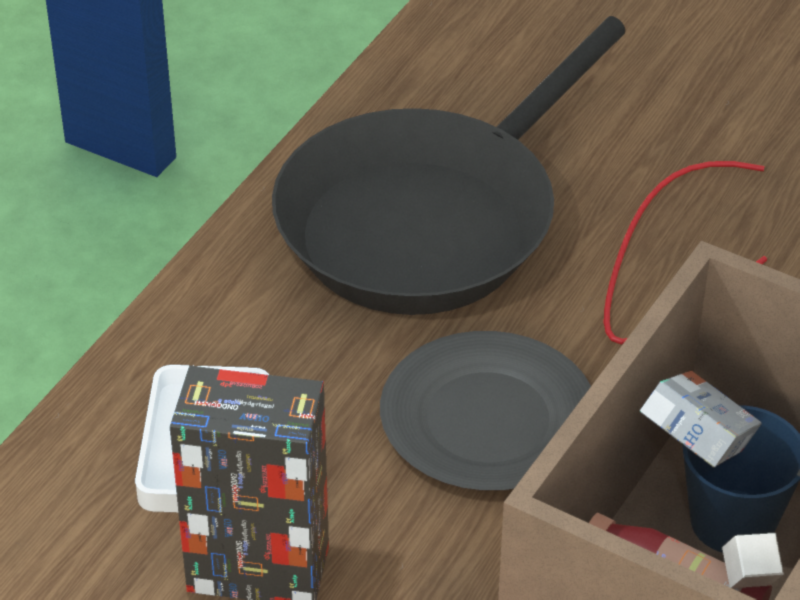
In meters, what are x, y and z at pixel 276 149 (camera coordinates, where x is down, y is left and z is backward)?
(-0.136, 0.111, -1.948)

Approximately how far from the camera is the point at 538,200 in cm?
185.3

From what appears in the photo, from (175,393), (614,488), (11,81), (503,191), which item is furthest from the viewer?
(11,81)

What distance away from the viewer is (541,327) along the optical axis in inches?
70.35

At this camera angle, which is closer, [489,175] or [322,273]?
[322,273]

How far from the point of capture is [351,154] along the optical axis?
191.4cm

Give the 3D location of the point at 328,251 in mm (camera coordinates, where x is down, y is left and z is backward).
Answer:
(-41, 61, -1846)

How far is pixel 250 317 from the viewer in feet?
5.886

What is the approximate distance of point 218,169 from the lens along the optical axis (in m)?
3.296

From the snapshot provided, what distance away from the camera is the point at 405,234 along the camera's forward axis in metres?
1.862

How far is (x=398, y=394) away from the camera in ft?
5.626

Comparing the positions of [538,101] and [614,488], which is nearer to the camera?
[614,488]

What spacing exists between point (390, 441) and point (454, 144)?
0.352 m

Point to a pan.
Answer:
(424, 198)

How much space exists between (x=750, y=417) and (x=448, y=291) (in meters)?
0.294

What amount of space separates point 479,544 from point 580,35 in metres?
0.637

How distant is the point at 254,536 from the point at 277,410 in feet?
0.362

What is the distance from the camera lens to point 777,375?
163.7 cm

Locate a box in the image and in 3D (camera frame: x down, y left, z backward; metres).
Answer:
(700, 417), at (0.082, -0.210, -1.506)
